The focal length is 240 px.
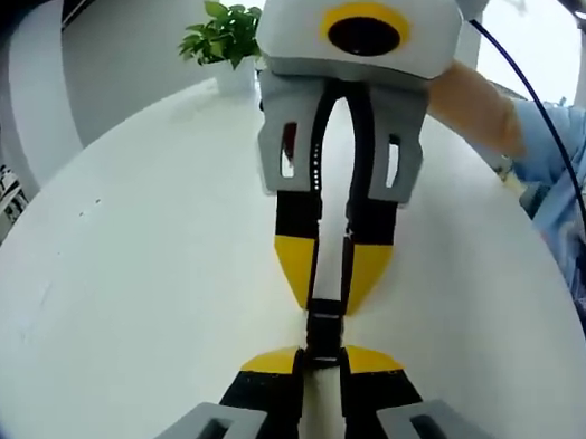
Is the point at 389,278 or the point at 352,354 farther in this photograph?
the point at 389,278

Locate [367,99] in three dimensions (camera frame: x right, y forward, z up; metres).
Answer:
(0.034, 0.100, 0.059)

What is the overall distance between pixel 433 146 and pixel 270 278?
320mm

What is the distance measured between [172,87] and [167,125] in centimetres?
134.0

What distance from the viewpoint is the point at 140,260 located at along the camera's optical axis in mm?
174

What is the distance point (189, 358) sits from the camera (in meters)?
0.11

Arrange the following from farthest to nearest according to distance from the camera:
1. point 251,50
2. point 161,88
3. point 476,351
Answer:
point 161,88 → point 251,50 → point 476,351

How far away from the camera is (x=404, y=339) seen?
11.3 cm

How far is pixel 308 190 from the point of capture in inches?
4.38

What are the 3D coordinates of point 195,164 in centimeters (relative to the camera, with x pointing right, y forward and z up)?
(-13.3, 29.7, 7.5)

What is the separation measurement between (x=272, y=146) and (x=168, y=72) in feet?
6.08

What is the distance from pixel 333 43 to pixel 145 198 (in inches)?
10.51

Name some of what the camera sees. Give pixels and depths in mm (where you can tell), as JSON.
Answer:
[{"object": "small black plastic buckle", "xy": [324, 332], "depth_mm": 117}, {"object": "potted plant", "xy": [226, 34]}, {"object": "white table", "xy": [114, 293], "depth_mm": 148}]

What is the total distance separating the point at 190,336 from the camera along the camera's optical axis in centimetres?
12.4

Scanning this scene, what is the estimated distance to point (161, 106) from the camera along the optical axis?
79.8 centimetres

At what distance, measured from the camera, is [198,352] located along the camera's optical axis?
11.6 cm

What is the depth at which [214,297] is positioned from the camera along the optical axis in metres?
0.14

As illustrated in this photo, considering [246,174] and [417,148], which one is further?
[246,174]
